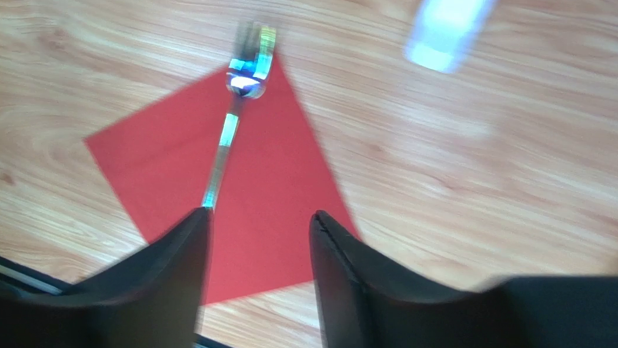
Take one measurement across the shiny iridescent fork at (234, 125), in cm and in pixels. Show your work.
Actual span ≈ 16.0 cm
Endpoints: (213, 208), (260, 23)
Span in pixels = √((260 - 213)² + (208 - 23)²) = 191 px
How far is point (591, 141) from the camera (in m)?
0.245
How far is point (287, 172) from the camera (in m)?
0.308
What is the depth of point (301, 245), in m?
0.333
